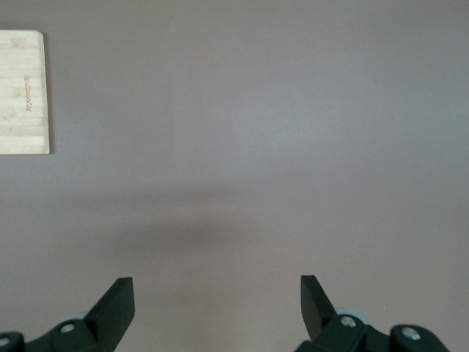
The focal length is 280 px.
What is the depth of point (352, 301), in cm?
59.8
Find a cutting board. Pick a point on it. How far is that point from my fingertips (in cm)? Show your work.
Where the fingertips would meet: at (217, 280), depth ≈ 16.4 cm
Cutting board: at (23, 92), depth ≈ 55.2 cm
Forward = object depth − fingertip depth = 55.2 − 16.4 = 38.8 cm
Right of the fingertips ≈ -40.7 cm
Down from the fingertips ≈ -22.7 cm
Distance = √(forward² + right² + down²) = √(38.8² + (-40.7)² + (-22.7)²) = 60.6 cm
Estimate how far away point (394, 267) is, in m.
0.593
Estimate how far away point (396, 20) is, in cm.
55.6
